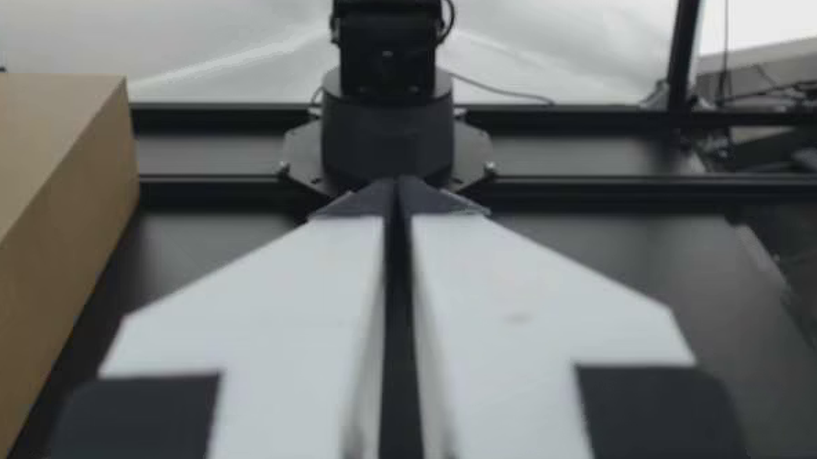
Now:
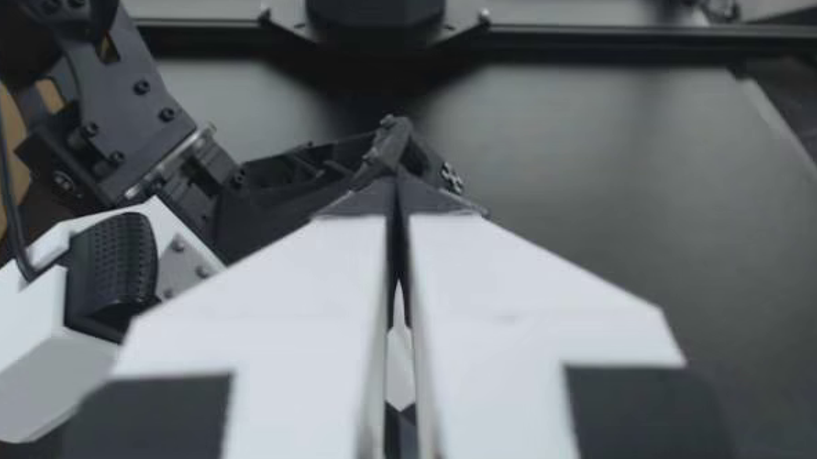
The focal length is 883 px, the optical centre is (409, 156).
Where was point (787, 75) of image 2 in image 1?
[782, 221]
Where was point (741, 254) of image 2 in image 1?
[744, 409]
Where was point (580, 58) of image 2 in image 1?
[583, 208]
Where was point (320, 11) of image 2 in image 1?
[336, 166]
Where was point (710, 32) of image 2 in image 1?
[706, 181]
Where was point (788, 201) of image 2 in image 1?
[787, 353]
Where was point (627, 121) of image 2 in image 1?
[630, 273]
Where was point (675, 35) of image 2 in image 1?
[673, 184]
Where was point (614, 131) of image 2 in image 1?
[618, 283]
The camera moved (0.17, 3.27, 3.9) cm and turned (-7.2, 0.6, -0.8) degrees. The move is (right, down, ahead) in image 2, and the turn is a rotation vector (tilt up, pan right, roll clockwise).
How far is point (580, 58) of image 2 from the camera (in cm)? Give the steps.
Match in image 1: (583, 208)
Lens distortion: small
Without the rotation = (583, 208) rotated by (7.2, -0.6, 0.8) degrees = (573, 99)
Parallax in y = 99 - 58 = 41 px
Pixels from centre = 99 - 156 = -57 px
Depth = (focal length * move down - pixels from centre * move ahead) / parallax = (883 * 3.27 - (-57) * 3.9) / 41 = (2887.41 - (-222.3)) / 41 = 3109.71 / 41 = 75.8 cm
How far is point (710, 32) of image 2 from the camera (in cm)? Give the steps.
Match in image 1: (706, 181)
Lens distortion: small
Without the rotation = (706, 181) rotated by (7.2, -0.6, 0.8) degrees = (697, 74)
Parallax in y = 74 - 32 = 42 px
Pixels from centre = 74 - 156 = -82 px
Depth = (focal length * move down - pixels from centre * move ahead) / parallax = (883 * 3.27 - (-82) * 3.9) / 42 = (2887.41 - (-319.8)) / 42 = 3207.21 / 42 = 76.4 cm
